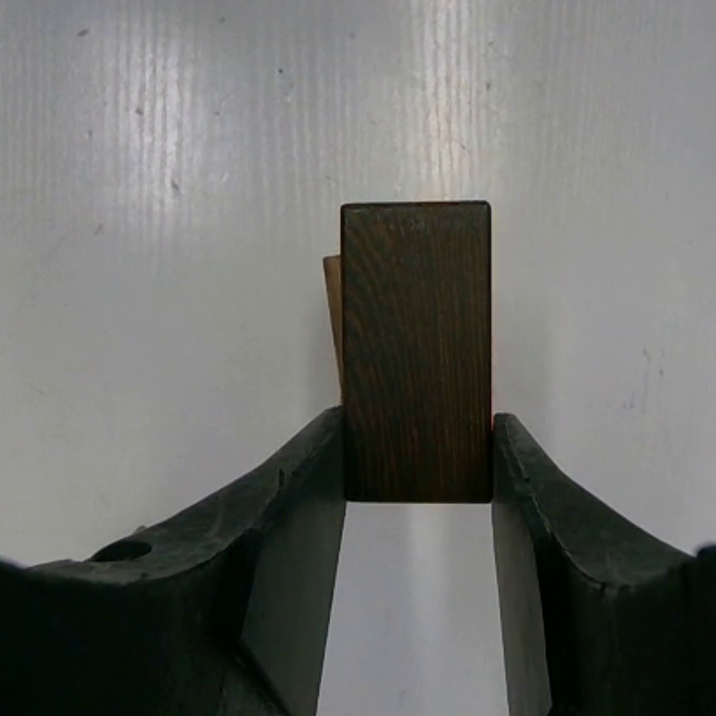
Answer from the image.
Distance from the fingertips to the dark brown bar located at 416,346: 0.022 m.
